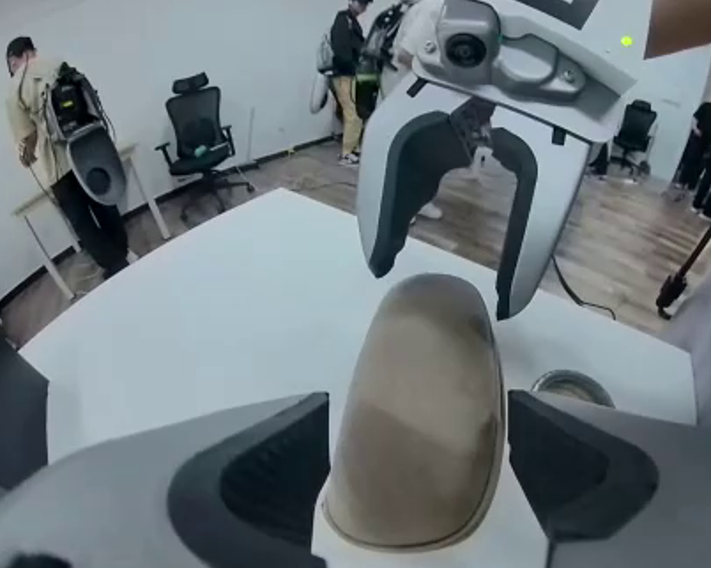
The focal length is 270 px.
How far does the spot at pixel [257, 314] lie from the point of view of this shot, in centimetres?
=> 24.7 centimetres
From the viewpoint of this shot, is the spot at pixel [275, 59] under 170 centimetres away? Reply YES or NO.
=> NO
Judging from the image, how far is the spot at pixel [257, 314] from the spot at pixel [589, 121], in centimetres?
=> 27.2 centimetres
